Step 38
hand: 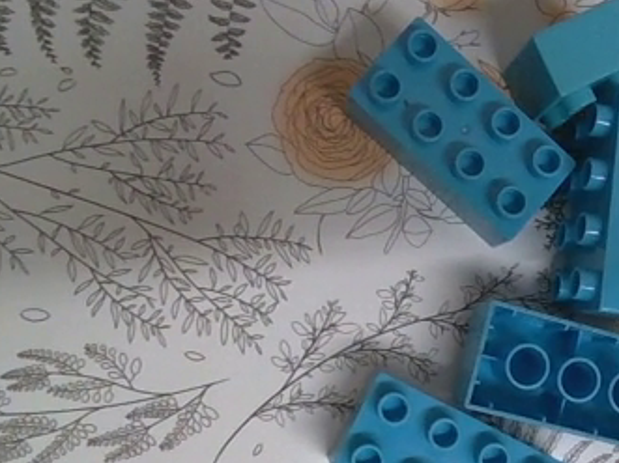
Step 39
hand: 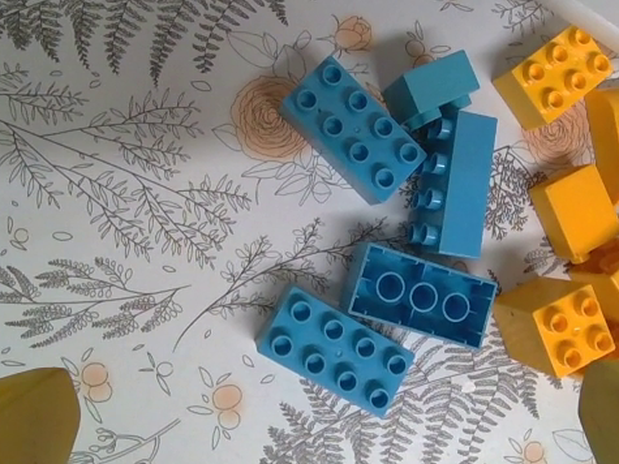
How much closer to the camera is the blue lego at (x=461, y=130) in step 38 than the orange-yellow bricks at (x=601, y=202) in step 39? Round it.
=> 4 cm.
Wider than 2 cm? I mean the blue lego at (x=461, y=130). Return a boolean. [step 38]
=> True
